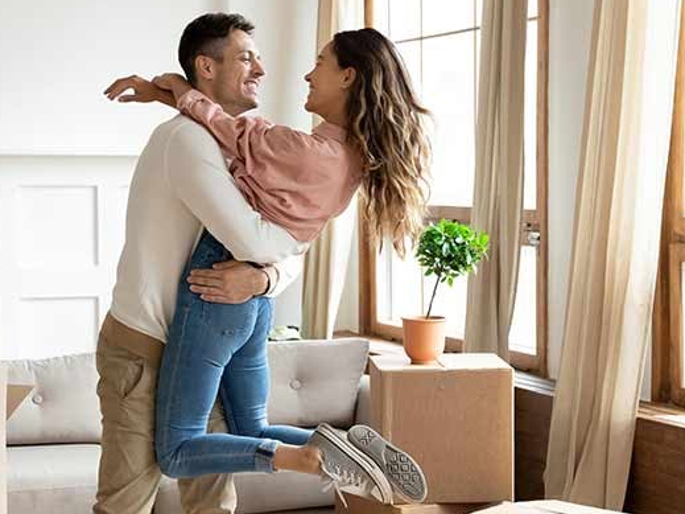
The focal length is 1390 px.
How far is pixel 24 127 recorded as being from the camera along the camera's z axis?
263 inches

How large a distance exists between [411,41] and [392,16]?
211 mm

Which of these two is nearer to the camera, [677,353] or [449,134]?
[677,353]

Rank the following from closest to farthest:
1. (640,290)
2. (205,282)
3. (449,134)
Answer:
(205,282), (640,290), (449,134)

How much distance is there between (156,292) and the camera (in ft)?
9.66

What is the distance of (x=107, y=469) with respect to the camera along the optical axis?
9.90 feet

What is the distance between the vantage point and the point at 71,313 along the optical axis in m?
6.78

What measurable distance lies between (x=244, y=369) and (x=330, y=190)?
1.47ft

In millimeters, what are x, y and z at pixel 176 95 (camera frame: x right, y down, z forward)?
(-364, -352, 3043)

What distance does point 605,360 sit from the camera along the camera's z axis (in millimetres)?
4213

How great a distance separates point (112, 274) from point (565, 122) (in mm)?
2801

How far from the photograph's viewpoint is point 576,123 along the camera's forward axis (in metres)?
4.79

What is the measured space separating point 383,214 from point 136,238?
0.53 metres

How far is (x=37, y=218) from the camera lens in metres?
6.71

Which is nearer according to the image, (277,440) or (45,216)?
(277,440)

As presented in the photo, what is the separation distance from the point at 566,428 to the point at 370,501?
74 centimetres

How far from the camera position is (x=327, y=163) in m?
2.93

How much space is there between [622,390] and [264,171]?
1.70m

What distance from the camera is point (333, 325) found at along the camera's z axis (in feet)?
21.4

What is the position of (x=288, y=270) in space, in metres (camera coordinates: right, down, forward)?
(-0.12, 0.03, 3.02)

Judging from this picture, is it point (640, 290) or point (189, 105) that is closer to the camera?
point (189, 105)

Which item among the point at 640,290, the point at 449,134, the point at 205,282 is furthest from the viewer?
the point at 449,134

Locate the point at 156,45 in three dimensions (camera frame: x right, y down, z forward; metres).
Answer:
(-0.93, -1.05, 6.93)
